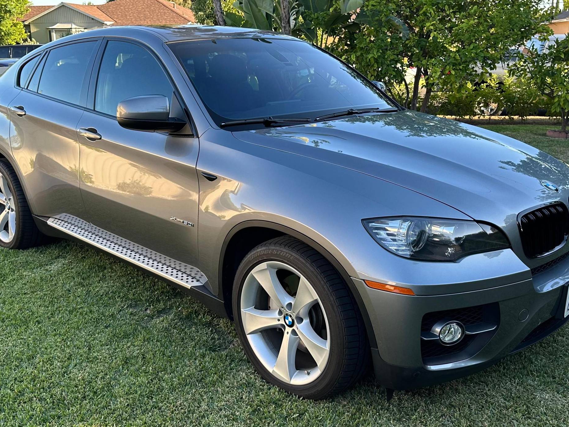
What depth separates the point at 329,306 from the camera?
7.74 ft

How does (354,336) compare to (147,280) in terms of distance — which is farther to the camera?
(147,280)

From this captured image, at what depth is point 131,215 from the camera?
3.32 m

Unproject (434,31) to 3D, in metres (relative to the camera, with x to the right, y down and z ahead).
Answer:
(2.39, -2.90, 8.85)

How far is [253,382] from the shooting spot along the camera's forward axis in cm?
280

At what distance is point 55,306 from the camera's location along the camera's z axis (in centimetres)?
364

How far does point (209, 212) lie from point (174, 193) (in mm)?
295

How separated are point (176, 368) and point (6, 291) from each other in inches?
66.6

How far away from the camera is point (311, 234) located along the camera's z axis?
2.38m

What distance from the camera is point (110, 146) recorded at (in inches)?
134

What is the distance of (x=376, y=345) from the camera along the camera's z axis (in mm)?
2312

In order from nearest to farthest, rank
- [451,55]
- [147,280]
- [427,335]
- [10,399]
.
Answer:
[427,335], [10,399], [147,280], [451,55]

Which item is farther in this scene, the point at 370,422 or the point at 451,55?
the point at 451,55

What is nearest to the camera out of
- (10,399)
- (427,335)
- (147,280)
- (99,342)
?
(427,335)

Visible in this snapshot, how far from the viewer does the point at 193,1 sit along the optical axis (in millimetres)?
40396

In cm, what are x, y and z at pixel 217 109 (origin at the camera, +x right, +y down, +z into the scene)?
(-37, -58, 309)

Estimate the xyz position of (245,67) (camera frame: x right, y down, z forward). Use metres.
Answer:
(-0.24, -0.90, 3.44)

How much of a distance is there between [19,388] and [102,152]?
142cm

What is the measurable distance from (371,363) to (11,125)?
11.2ft

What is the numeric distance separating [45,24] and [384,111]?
4592cm

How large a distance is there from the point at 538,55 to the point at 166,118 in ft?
27.4

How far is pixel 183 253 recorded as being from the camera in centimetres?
307

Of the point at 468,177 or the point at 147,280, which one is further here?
the point at 147,280
